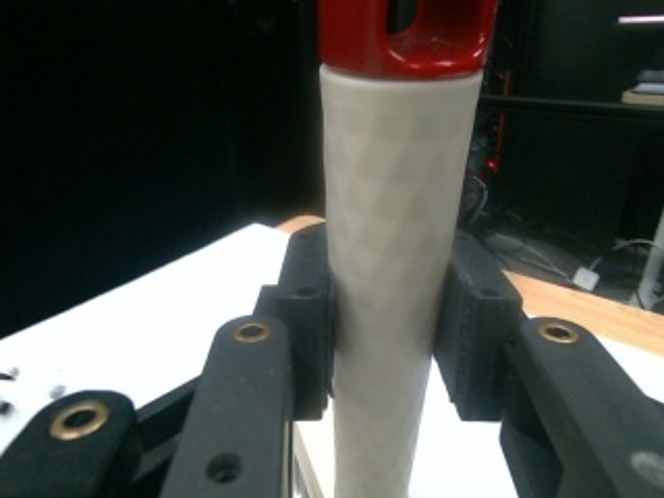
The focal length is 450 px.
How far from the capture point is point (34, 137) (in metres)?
0.97

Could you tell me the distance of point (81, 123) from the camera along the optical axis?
1.04 meters

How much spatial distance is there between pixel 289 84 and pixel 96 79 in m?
0.60

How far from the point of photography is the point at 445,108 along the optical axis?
0.216 feet

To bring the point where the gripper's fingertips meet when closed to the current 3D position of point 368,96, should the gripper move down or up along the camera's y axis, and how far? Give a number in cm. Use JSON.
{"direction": "up", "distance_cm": 2.8}

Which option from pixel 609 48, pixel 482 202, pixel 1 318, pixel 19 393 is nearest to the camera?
pixel 19 393

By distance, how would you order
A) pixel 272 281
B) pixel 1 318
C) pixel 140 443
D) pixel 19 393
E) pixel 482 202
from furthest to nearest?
1. pixel 482 202
2. pixel 1 318
3. pixel 272 281
4. pixel 19 393
5. pixel 140 443

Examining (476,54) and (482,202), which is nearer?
(476,54)

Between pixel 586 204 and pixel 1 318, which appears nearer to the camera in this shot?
pixel 1 318

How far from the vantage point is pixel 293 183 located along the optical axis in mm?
1627

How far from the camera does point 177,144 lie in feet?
4.14

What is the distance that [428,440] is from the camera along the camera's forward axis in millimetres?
305

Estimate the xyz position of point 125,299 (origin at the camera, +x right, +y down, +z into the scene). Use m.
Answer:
(-0.222, 0.055, 0.489)

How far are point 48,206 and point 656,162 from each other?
167.1cm

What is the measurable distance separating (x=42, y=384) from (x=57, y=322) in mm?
307

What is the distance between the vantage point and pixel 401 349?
0.289 ft

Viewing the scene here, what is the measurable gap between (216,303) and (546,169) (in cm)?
158.1

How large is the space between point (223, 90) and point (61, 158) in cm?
49.8

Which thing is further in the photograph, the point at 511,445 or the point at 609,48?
the point at 609,48

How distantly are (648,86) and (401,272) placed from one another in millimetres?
1256

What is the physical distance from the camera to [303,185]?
1.61 meters

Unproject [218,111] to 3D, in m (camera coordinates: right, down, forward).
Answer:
(-0.335, -0.410, 1.344)

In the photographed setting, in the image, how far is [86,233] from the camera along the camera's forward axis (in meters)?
1.11

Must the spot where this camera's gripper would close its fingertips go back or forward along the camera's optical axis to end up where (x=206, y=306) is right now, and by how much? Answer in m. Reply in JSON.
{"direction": "forward", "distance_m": 0.355}

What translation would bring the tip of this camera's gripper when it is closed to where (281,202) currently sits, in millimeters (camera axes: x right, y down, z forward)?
(-192, -174, 1514)

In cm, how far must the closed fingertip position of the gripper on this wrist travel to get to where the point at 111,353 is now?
37.5

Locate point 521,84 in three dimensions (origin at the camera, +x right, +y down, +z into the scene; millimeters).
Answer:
(746, -648, 1747)
